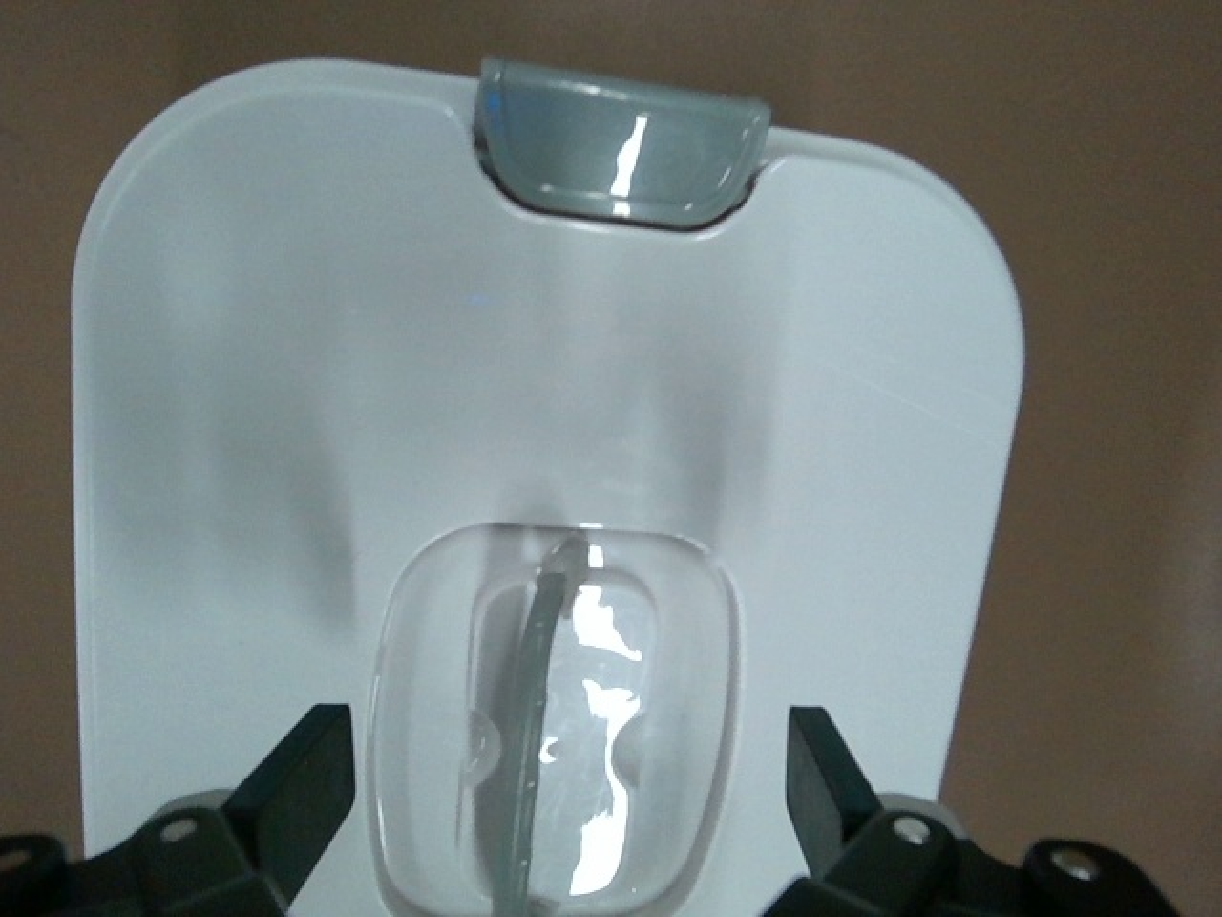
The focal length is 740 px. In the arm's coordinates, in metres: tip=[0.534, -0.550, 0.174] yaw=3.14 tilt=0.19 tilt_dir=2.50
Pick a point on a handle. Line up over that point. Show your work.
Handle: at (529, 715)
Where the gripper would land: (555, 651)
Offset right in the image: about -0.008 m
Offset up in the image: about -0.019 m
Image right, in the arm's axes = (cos(yaw), sin(yaw)) = (cos(3.14), sin(3.14)) = (-1.000, 0.002)
Image up, in the arm's axes = (-sin(yaw), cos(yaw)) = (-0.002, -1.000)
Move = offset right * image right + offset up * image up = -0.008 * (-1.000, 0.002) + (-0.019) * (-0.002, -1.000) = (0.008, 0.019) m
Target = tip + move = (0.534, -0.550) + (0.008, 0.019) = (0.542, -0.531) m
Length of the move = sqrt(0.008^2 + 0.019^2) = 0.021 m
Already lined up (within 0.02 m)? 0.021 >= 0.02, so no
